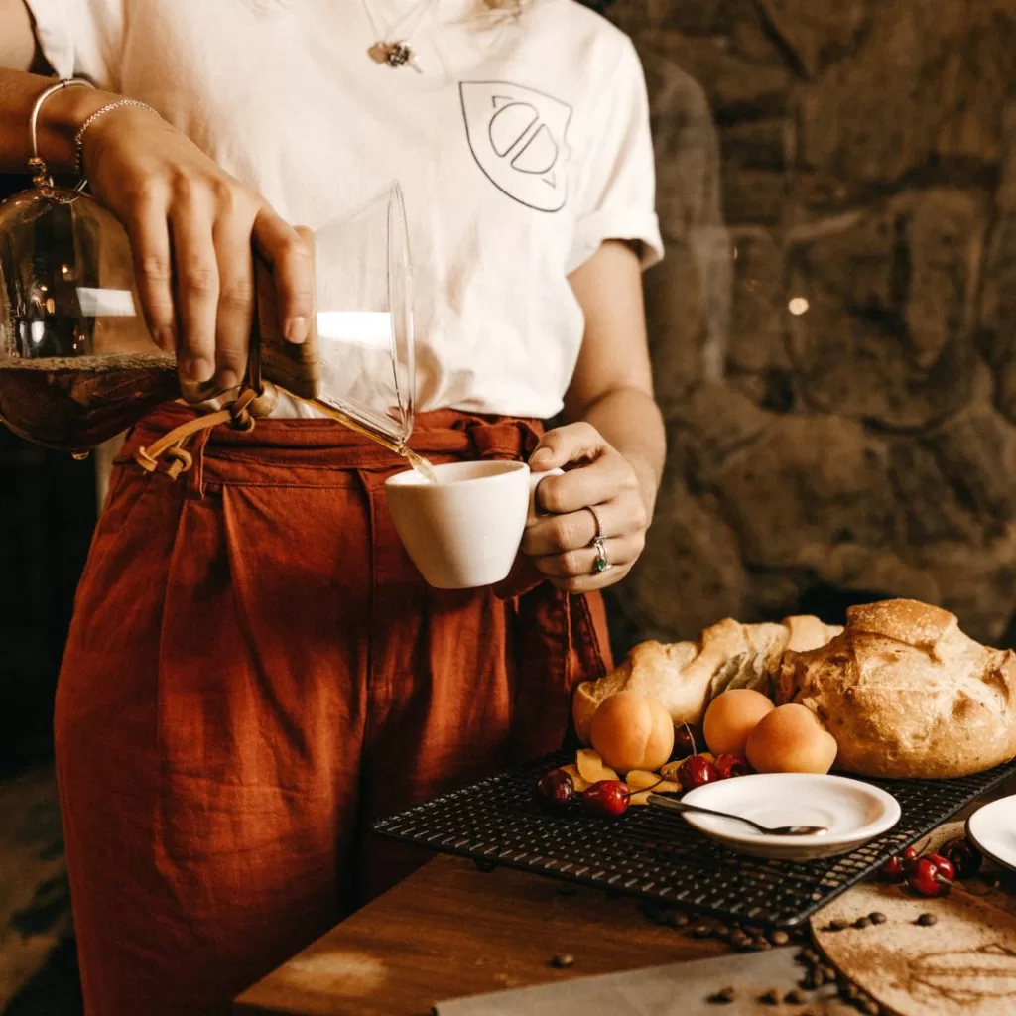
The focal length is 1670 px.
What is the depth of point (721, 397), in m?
1.856
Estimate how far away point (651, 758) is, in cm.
118.6
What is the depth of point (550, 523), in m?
1.126
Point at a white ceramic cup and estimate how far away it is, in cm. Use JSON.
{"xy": [462, 520], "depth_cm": 101.2}
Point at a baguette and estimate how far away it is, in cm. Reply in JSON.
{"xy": [702, 668], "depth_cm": 129.9}
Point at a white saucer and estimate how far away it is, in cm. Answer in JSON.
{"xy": [794, 807], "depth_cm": 105.8}
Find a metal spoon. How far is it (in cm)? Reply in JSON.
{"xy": [736, 818], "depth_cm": 101.4}
